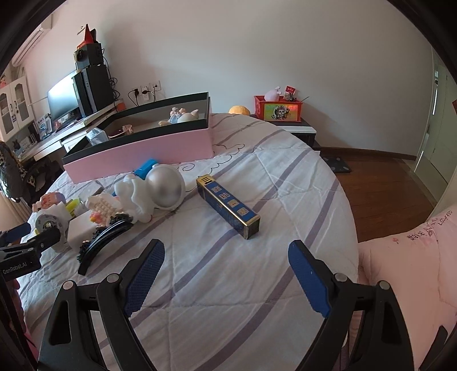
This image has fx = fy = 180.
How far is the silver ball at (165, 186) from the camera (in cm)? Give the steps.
Real size ≈ 3.3 cm
Edge pixels: (148, 186), (182, 186)
Size in pixels = 182 - 148 = 34 px
Depth = focal length · real size / size in pixels = 180 · 3.3 / 34 = 17.5 cm
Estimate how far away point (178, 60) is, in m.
1.000
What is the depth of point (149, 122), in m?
0.408
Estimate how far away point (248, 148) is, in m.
0.252
